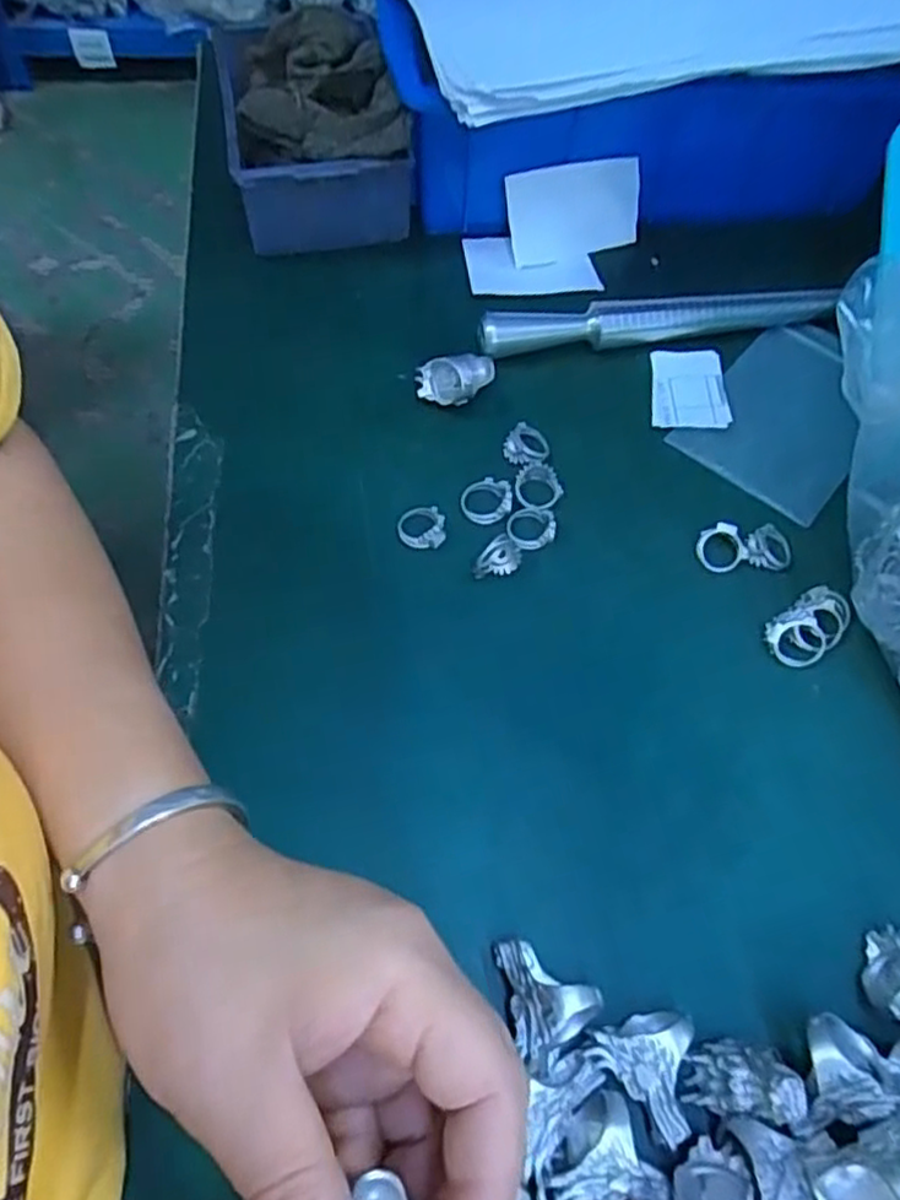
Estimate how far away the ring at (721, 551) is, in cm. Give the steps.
Endpoints: (721, 521), (721, 574)
Real size ≈ 2.4 cm
Size in pixels = 574 - 521 = 53 px
Focal length ≈ 780 px
Distance = focal length × real size / size in pixels = 780 × 2.4 / 53 = 35.3 cm
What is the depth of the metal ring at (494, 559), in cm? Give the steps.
Endpoints: (475, 561), (521, 561)
Real size ≈ 2.0 cm
Size in pixels = 521 - 475 = 46 px
Distance = focal length × real size / size in pixels = 780 × 2.0 / 46 = 33.9 cm
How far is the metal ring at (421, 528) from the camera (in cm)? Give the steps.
Endpoints: (396, 528), (446, 528)
Real size ≈ 2.3 cm
Size in pixels = 446 - 396 = 50 px
Distance = focal length × real size / size in pixels = 780 × 2.3 / 50 = 35.9 cm
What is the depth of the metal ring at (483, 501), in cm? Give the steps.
Endpoints: (459, 501), (513, 501)
Real size ≈ 2.5 cm
Size in pixels = 513 - 459 = 54 px
Distance = focal length × real size / size in pixels = 780 × 2.5 / 54 = 36.1 cm
